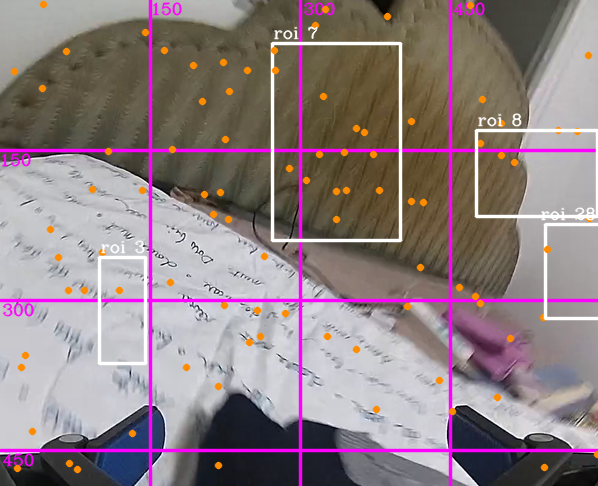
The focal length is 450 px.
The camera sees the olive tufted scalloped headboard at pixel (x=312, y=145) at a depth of 991 mm.
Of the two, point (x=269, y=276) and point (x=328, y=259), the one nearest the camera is point (x=269, y=276).
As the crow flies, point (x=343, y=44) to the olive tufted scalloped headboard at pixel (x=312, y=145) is 241 mm.
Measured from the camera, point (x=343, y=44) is 901 mm away.
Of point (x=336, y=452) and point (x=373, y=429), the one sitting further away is point (x=373, y=429).
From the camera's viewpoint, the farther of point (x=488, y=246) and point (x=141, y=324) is point (x=488, y=246).
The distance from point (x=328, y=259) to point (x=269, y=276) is 497 mm.
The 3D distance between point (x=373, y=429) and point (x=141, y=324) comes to 218 mm.
